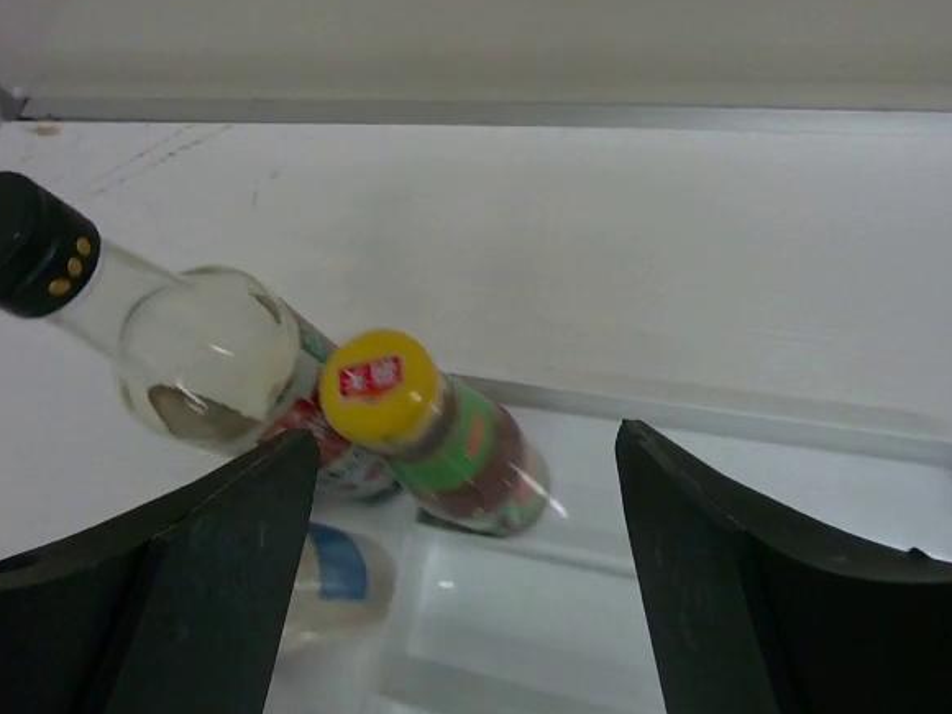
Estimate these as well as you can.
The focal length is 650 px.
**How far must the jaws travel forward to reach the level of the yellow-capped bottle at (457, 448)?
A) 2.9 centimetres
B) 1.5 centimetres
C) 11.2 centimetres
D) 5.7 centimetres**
A

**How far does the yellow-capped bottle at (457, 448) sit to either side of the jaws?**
Left 0.4 centimetres.

